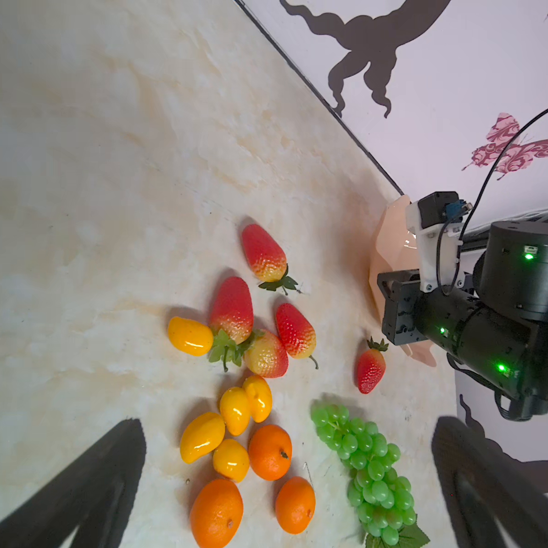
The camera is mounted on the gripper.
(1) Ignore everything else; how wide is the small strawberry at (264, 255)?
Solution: 3.7 cm
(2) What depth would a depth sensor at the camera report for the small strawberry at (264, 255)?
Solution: 30.3 cm
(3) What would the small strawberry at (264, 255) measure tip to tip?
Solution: 6.7 cm
